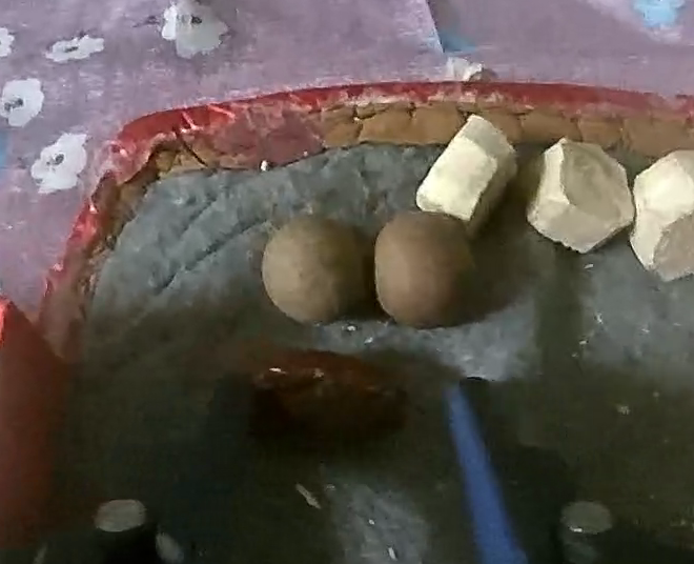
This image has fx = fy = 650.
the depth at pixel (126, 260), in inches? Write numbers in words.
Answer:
six inches
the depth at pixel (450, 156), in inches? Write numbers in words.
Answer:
six inches
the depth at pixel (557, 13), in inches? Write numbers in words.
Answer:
eight inches
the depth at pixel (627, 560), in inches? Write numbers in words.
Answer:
three inches
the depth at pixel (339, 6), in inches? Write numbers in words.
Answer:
eight inches
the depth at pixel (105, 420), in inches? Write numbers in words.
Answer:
five inches
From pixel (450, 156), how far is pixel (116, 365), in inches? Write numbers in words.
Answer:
three inches
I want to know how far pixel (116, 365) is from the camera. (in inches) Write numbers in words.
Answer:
five inches
